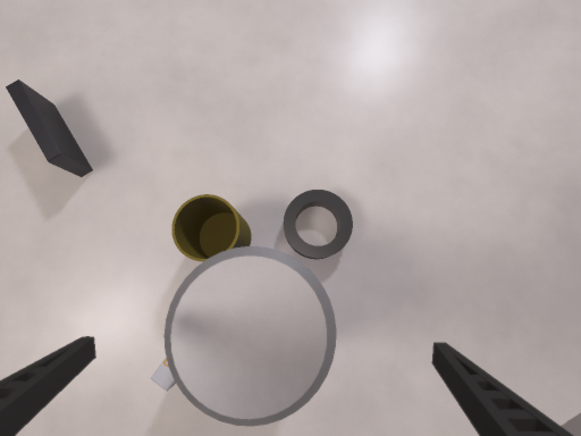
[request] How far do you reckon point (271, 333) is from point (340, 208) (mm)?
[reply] 130 mm
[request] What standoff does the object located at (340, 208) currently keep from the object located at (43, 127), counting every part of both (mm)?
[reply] 155 mm
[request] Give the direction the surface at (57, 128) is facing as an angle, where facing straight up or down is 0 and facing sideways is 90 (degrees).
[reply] 90 deg
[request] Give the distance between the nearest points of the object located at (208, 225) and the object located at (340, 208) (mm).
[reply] 25 mm
